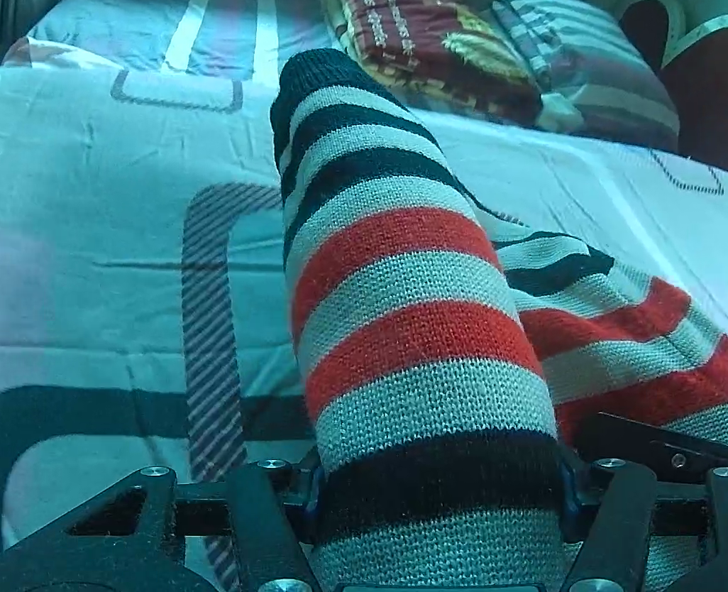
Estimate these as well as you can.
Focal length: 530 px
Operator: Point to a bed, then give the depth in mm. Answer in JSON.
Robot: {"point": [16, 218], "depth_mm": 250}
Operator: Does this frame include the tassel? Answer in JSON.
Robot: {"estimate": false}
